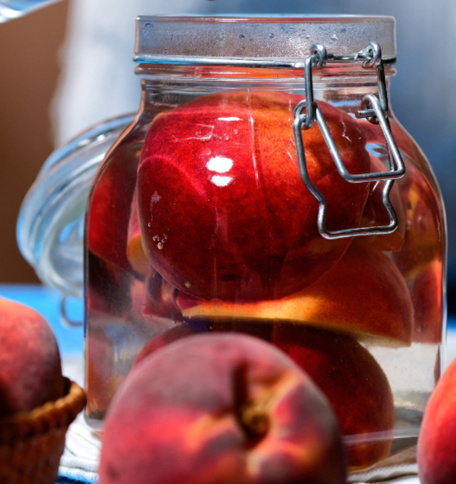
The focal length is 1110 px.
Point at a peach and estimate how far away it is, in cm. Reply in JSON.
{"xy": [333, 300], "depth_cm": 40.0}
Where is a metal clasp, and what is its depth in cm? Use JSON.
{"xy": [366, 112], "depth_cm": 41.5}
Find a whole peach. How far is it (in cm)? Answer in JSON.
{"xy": [245, 195], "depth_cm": 38.3}
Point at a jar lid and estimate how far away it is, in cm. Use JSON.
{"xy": [256, 38], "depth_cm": 39.9}
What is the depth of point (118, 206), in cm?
43.7
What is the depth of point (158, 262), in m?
0.398
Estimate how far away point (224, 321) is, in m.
0.398
